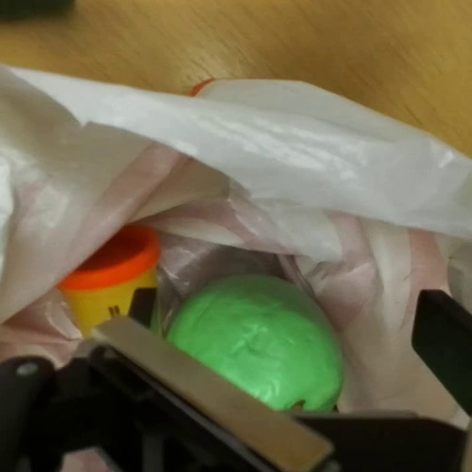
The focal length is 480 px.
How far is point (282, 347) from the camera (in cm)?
18.4
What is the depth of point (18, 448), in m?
0.081
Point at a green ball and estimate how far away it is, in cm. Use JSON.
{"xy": [249, 326], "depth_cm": 18.6}
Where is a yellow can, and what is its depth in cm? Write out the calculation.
Location: (118, 271)
Endpoints: (74, 315), (159, 241)
Size in the image = sqrt((159 - 74)^2 + (315 - 241)^2) = 113 px
Actual size ≈ 4.7 cm
Depth = focal length * actual size / size in the image = 480 * 4.7 / 113 = 20.0 cm
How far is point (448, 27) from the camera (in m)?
0.240
